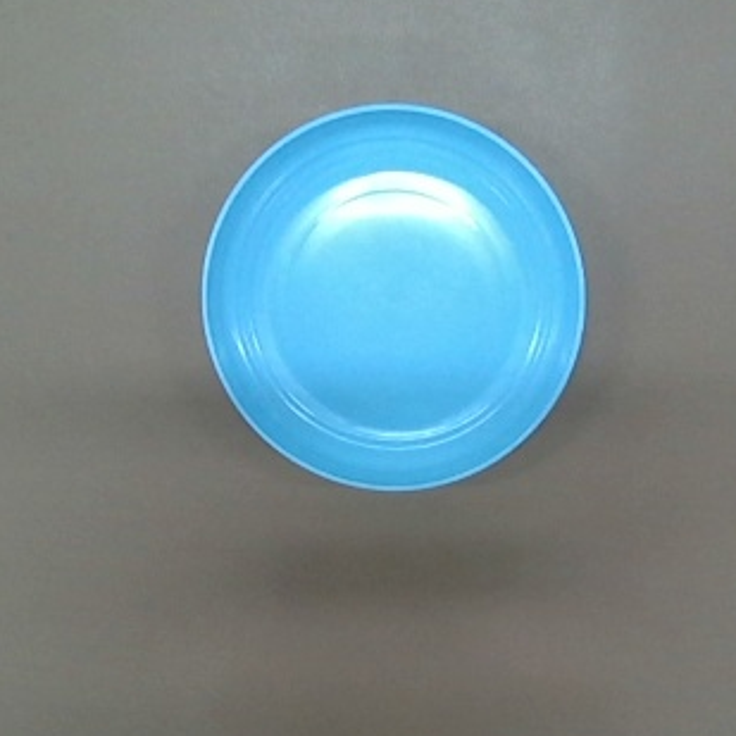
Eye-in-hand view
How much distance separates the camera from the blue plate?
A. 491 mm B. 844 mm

A

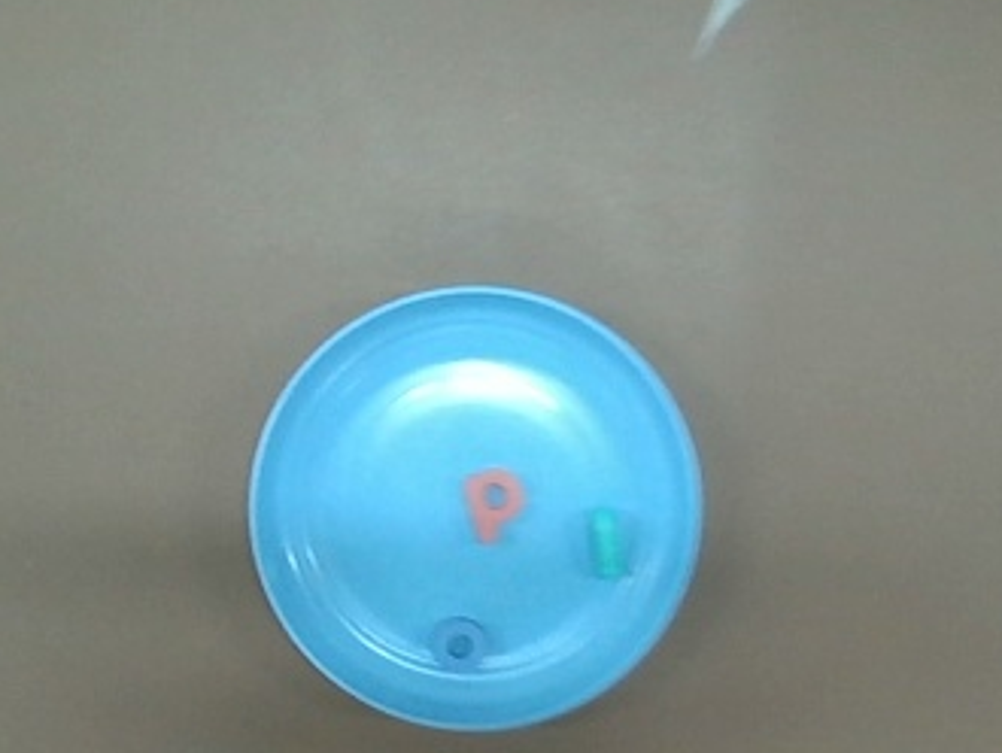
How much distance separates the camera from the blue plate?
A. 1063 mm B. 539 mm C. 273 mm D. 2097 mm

B

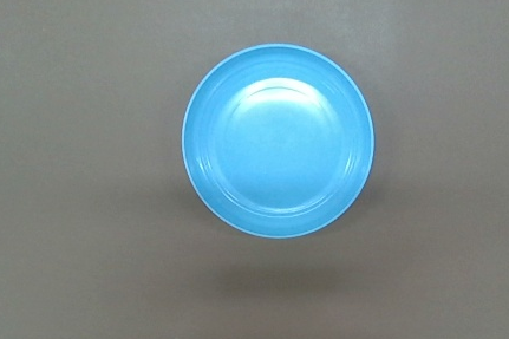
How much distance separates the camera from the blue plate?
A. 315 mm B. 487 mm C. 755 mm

B

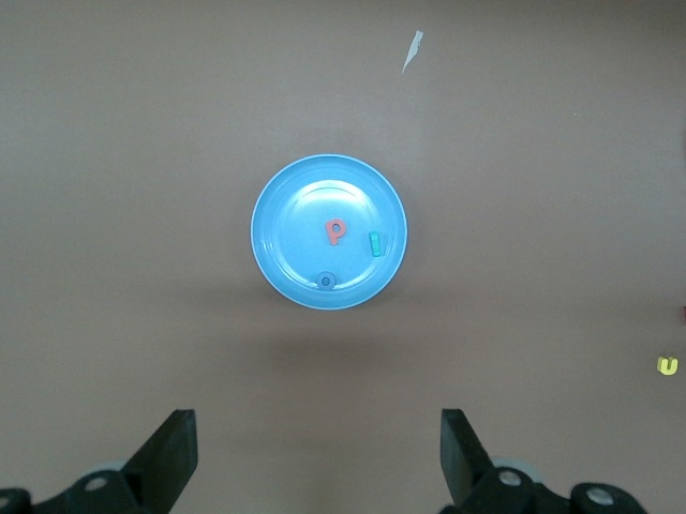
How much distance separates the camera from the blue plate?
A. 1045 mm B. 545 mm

B

